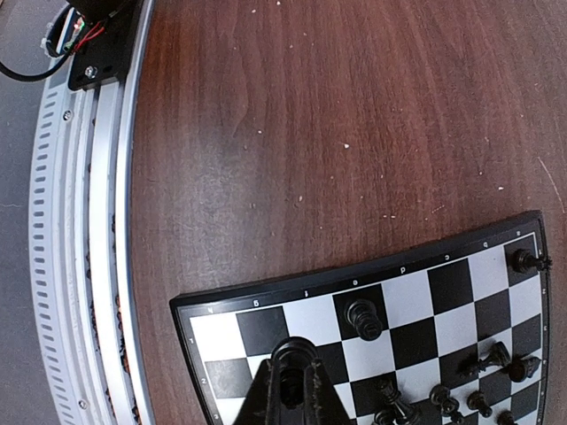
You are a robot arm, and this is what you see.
For this image, is the camera closer to the spot at <493, 137> or not, when compared with the spot at <85, 105>?

Yes.

